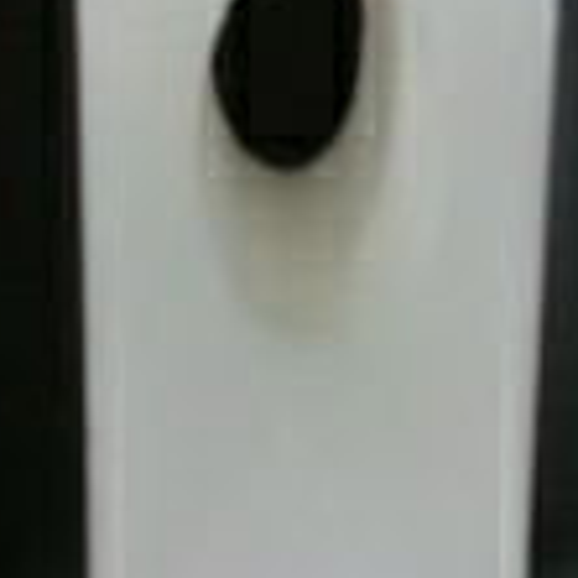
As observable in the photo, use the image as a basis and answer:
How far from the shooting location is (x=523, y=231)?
55 millimetres

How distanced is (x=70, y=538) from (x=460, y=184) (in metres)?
0.051

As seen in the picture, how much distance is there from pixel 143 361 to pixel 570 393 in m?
0.053

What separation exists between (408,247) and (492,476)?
0.011 m

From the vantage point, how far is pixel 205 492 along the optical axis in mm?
56

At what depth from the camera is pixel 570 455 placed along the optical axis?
0.090 m

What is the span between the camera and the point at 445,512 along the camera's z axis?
5.8 centimetres

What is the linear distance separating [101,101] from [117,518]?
16 mm

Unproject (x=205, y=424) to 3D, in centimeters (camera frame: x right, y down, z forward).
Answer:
(-0.6, 0.5, 5.6)

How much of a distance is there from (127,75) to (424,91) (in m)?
0.019

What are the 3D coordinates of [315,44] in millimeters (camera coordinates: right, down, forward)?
(3, -14, 80)

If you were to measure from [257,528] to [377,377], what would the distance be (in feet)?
0.033

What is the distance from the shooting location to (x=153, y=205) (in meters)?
0.053

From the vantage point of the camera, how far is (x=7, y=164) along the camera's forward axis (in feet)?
0.264

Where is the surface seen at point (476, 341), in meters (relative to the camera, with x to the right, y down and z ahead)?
(0.013, 0.002, 0.056)

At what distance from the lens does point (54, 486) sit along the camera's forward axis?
0.283 feet

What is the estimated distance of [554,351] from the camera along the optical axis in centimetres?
8.8

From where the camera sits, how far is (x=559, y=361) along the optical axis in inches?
3.48
